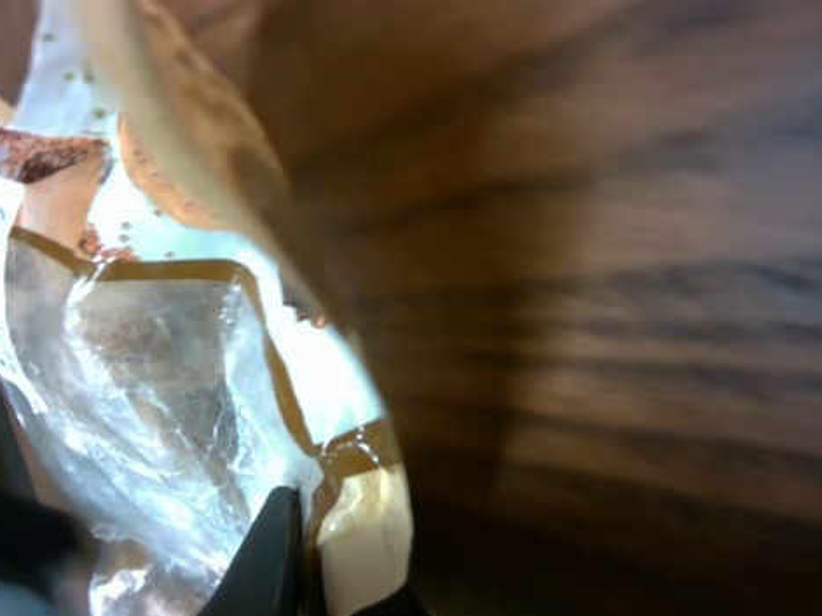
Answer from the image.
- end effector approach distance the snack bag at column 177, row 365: 0.017m
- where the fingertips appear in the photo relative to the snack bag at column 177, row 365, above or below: Below
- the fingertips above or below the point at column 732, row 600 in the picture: Above
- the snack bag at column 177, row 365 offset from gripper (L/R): Left 0.028m
